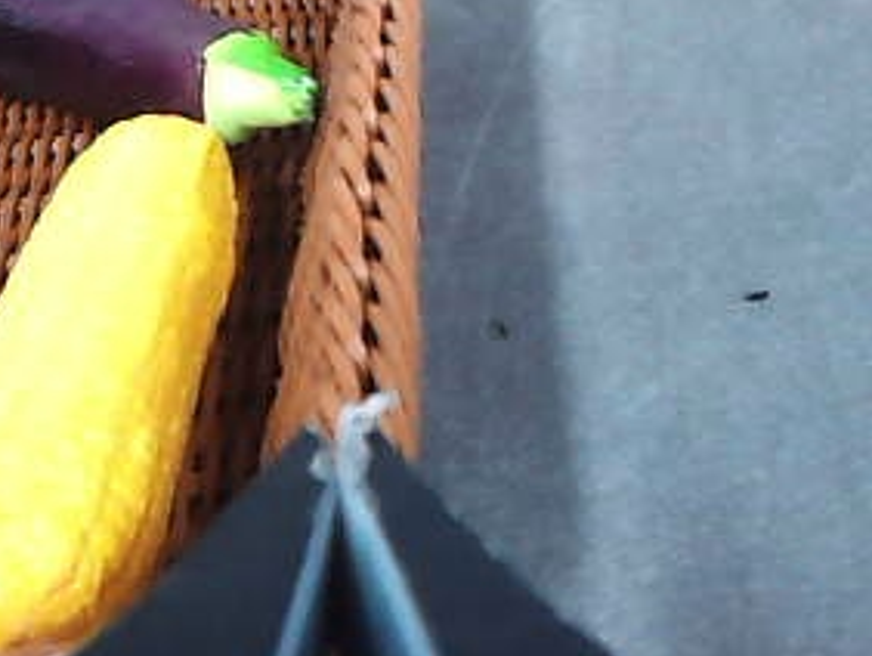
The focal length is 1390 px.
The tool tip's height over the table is 105mm.
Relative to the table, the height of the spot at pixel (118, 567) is 41mm.
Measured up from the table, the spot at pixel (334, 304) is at 66mm.
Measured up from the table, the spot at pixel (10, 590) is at 49mm.
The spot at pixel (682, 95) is 0mm above the table.
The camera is 208mm above the table.
